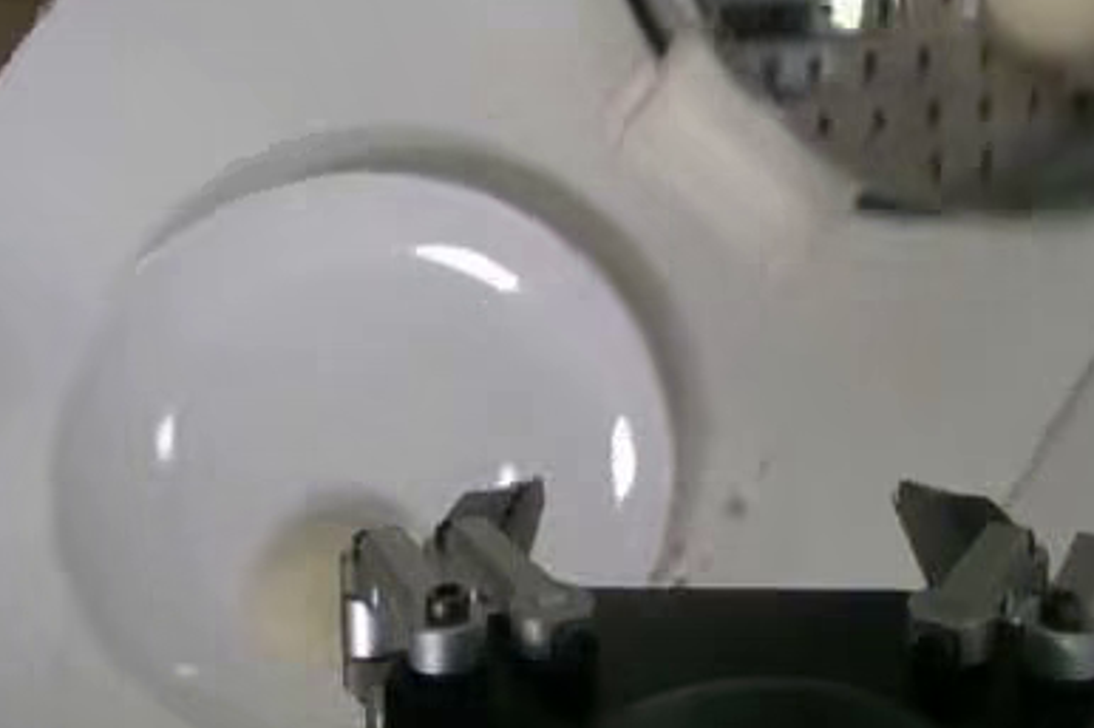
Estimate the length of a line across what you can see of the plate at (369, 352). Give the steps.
Real size ≈ 30.6 cm
Opposite edges: (85, 610), (606, 282)
Size in the image = √((606 - 85)² + (610 - 282)²) = 616 px
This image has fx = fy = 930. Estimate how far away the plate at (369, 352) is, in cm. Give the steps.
Depth = focal length × real size / size in the image = 930 × 30.6 / 616 = 46.2 cm
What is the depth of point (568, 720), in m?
0.13
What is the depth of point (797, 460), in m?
0.56
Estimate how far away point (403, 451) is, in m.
0.51
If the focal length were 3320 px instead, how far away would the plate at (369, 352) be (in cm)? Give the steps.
Depth = focal length × real size / size in the image = 3320 × 30.6 / 616 = 164.9 cm
